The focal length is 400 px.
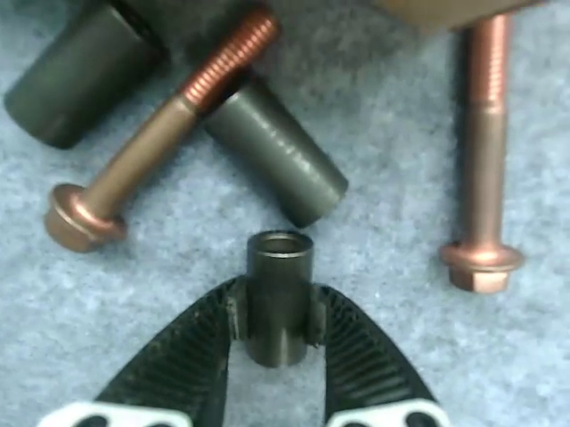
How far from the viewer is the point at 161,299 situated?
4.84 inches

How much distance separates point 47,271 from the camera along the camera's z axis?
12.1cm

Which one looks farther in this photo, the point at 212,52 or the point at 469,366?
the point at 469,366

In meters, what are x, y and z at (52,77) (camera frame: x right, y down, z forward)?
(-0.053, -0.030, 0.088)

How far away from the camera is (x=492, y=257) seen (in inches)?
4.04

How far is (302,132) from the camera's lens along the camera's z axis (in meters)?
0.094

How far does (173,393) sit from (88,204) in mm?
51

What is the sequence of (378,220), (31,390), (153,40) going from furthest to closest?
(31,390) → (378,220) → (153,40)

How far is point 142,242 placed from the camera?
0.383ft

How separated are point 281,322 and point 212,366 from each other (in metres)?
0.025

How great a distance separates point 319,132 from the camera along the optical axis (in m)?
0.105

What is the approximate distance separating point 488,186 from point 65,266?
0.394 feet

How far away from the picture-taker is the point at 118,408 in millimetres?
73

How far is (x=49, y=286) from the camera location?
12.2 centimetres

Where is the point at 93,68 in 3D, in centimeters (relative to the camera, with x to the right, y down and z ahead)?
(-4.4, -3.2, 8.8)

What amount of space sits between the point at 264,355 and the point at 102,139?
7.3 centimetres

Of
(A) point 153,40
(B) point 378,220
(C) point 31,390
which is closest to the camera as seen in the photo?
(A) point 153,40

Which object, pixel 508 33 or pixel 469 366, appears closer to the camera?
pixel 508 33

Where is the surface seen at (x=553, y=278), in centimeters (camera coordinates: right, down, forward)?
(7.4, 1.9, 11.6)

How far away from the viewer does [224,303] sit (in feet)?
0.350

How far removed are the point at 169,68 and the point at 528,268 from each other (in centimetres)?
11.2

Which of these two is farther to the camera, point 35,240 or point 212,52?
point 35,240

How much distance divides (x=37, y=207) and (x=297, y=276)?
0.076 m
